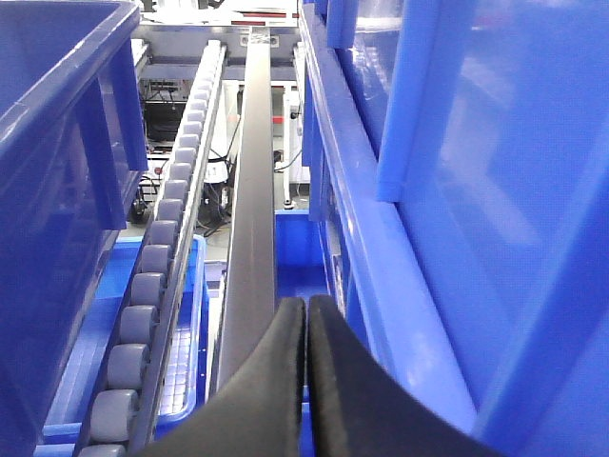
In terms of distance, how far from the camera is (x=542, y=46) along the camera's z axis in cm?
12.0

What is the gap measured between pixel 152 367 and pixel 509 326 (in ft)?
0.89

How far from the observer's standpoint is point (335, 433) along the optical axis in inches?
2.46

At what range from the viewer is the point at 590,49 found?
0.360ft

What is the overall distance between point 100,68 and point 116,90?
3.56 inches

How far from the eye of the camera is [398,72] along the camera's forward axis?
16.3cm

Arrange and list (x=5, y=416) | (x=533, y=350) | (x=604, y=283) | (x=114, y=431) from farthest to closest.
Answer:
1. (x=114, y=431)
2. (x=5, y=416)
3. (x=533, y=350)
4. (x=604, y=283)

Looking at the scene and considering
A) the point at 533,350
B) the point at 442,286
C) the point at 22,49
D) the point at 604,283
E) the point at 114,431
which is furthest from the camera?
the point at 22,49

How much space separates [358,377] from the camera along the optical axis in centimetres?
7.9

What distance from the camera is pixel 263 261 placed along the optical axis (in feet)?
1.23

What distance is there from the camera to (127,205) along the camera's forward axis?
0.45 m

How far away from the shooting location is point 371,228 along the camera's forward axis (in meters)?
0.17

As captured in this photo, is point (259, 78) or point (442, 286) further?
point (259, 78)

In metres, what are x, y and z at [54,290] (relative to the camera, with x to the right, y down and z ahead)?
(-0.158, 0.049, 0.300)

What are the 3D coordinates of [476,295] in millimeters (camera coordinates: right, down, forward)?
(50, 24, 136)

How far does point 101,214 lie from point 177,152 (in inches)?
6.76

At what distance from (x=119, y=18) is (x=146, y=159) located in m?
0.15

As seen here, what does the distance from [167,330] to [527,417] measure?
0.30m

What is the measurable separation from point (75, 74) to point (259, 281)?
18.4 cm

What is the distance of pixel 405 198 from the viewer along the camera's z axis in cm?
17.9

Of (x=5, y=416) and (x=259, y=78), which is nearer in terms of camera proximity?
(x=5, y=416)

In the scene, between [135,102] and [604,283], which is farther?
[135,102]

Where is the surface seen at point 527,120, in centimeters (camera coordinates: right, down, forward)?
(5.8, -2.4, 12.3)
